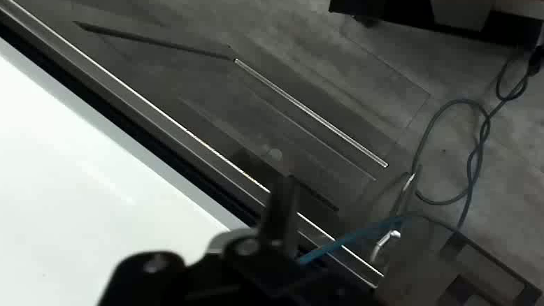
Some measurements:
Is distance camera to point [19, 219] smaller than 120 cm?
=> yes
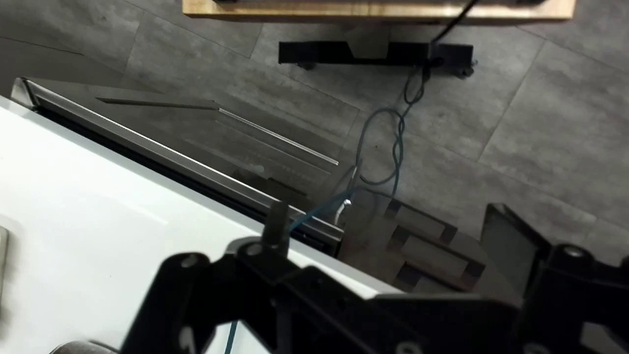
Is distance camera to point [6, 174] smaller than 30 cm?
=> no
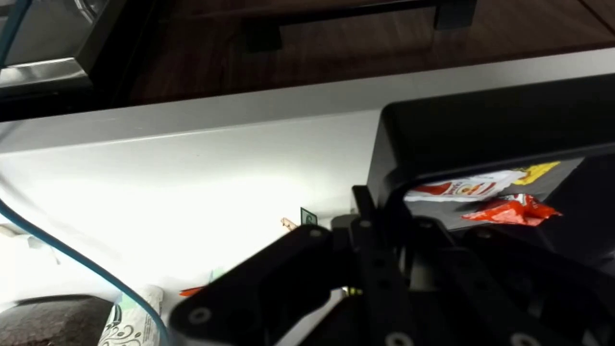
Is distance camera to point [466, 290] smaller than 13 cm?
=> yes
